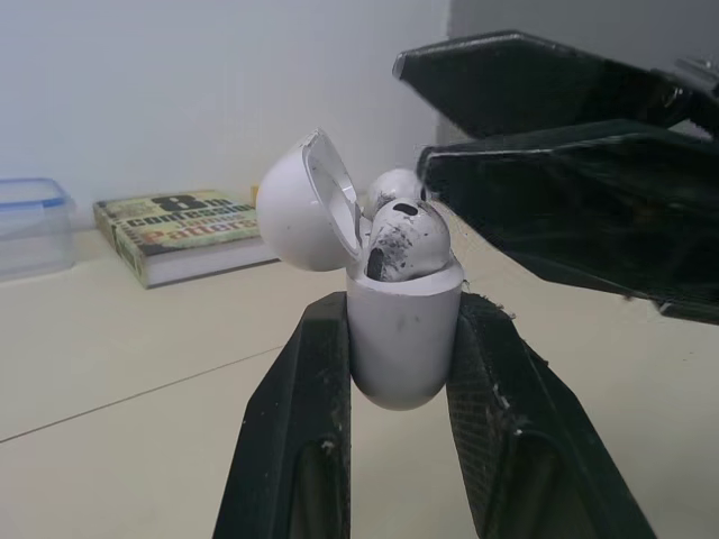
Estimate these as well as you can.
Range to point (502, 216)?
Roughly 76 millimeters.
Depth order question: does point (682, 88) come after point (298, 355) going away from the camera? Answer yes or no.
yes
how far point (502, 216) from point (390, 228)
20 millimeters or so.
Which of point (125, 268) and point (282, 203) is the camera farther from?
I think point (125, 268).
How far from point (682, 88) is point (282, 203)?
Roughly 95 millimeters in a straight line.
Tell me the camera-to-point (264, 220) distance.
71 millimeters from the camera.
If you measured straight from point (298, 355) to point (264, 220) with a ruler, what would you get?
Close to 22 millimeters.
